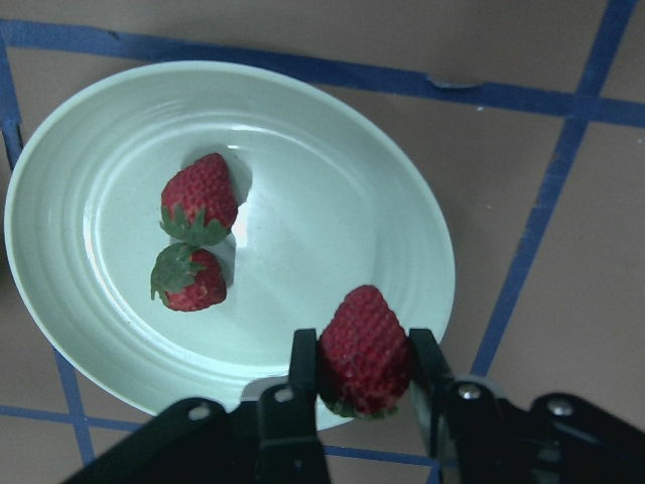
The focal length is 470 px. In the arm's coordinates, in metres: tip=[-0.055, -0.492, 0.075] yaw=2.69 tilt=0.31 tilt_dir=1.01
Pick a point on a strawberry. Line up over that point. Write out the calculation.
Strawberry: at (364, 348)
Spot straight below the gripper: (364, 355)
Offset right in the image ≈ 0.000 m
Offset up in the image ≈ 0.020 m
Image right, in the arm's axes = (cos(yaw), sin(yaw)) = (cos(2.69), sin(2.69)) = (-0.900, 0.436)
Image up, in the arm's axes = (-sin(yaw), cos(yaw)) = (-0.436, -0.900)
Move = offset right · image right + offset up · image up = 0.000 · (-0.900, 0.436) + 0.020 · (-0.436, -0.900) = (-0.009, -0.018) m
Target = tip + move = (-0.055, -0.492) + (-0.009, -0.018) = (-0.064, -0.510) m
Distance to move = √((-0.009)² + (-0.018)²) = 0.02012 m
Already lined up (within 0.02 m)? 0.02012 ≥ 0.02, so no
